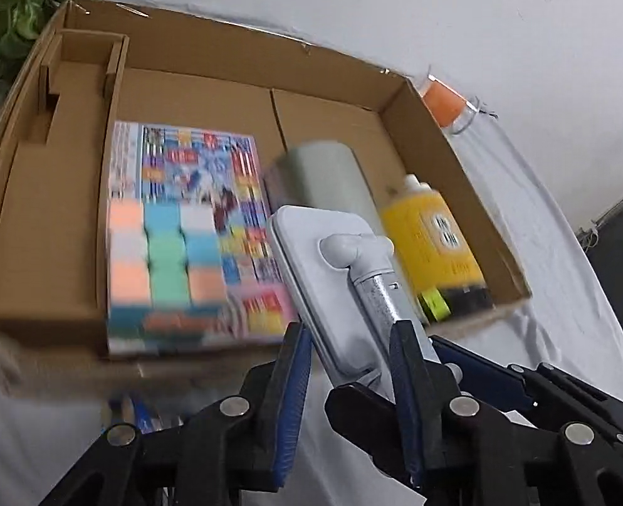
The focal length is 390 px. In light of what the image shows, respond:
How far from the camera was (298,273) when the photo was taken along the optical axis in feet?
0.470

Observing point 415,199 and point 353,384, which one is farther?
point 415,199

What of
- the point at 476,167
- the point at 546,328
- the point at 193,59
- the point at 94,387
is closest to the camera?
the point at 94,387

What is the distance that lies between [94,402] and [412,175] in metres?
0.382

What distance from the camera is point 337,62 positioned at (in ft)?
1.433

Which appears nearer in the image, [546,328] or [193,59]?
[193,59]

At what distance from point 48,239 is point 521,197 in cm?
70.9

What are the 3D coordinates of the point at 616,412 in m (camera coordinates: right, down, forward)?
(0.137, 0.077, 0.125)

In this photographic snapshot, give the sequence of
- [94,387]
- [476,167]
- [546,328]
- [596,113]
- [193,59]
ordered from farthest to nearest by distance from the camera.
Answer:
[596,113] → [476,167] → [546,328] → [193,59] → [94,387]

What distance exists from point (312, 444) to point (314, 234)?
0.576 ft

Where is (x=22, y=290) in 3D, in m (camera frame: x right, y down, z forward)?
(-0.163, 0.024, 0.172)

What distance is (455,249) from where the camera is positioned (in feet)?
0.985

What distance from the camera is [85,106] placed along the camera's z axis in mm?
269

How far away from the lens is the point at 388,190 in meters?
0.440

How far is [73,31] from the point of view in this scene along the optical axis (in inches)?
10.50

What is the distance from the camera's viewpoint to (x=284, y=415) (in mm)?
85

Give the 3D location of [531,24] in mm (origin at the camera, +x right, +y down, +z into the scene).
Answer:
(466, -493, 627)

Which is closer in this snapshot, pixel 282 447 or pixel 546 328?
pixel 282 447

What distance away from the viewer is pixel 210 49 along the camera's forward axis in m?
0.371

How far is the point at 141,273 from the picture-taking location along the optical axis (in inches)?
6.90

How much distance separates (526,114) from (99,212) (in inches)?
42.00

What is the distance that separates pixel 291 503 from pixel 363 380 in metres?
0.161

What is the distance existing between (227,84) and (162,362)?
34.4 cm
